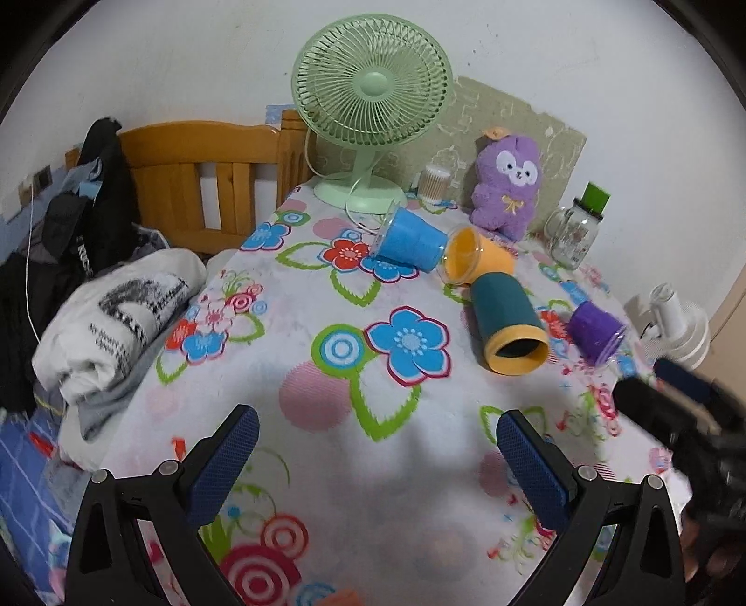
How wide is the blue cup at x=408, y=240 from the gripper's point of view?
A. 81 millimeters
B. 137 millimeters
A.
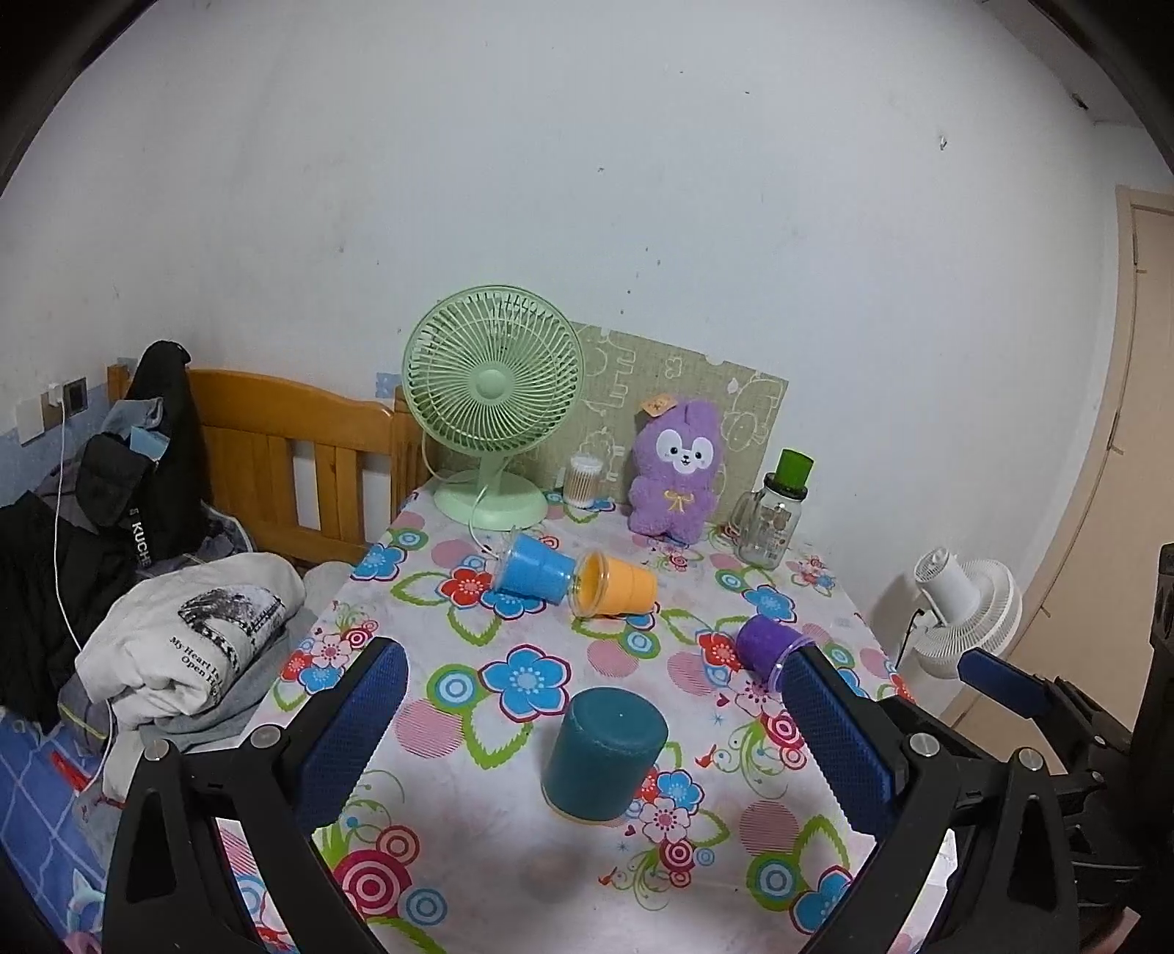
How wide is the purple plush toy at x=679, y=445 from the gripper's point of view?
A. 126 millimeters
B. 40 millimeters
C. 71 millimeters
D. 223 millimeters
A.
